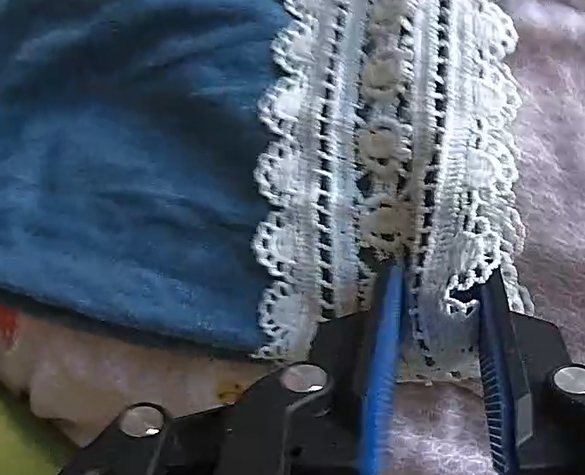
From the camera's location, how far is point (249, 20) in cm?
16.0

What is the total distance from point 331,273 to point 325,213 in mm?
16

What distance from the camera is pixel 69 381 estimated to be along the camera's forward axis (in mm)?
203

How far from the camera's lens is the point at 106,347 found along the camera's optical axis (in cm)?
18.8

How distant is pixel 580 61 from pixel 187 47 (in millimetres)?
126

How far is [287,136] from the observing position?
14.4 centimetres

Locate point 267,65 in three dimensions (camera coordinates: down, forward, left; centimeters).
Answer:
(-5.1, 15.4, 0.9)

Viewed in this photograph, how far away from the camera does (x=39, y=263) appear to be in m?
0.20

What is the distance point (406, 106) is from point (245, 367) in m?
0.09

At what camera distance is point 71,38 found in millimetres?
197

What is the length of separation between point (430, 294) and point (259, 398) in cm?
5.5

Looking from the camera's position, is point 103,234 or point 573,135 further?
point 103,234

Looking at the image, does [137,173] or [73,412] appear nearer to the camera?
[137,173]

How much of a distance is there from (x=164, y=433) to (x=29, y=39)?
218 millimetres

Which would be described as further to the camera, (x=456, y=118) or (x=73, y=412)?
(x=73, y=412)

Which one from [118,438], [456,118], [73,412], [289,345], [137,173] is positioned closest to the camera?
[118,438]

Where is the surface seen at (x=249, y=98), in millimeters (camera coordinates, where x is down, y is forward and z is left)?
(-41, 155, 14)

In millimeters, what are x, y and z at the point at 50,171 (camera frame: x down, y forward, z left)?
(-22, 201, 101)

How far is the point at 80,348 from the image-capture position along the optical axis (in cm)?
19.6

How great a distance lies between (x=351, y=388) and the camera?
0.270 ft

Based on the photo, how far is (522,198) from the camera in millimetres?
123

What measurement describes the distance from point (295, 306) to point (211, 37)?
0.09 meters

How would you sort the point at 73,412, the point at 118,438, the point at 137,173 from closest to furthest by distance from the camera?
the point at 118,438 → the point at 137,173 → the point at 73,412
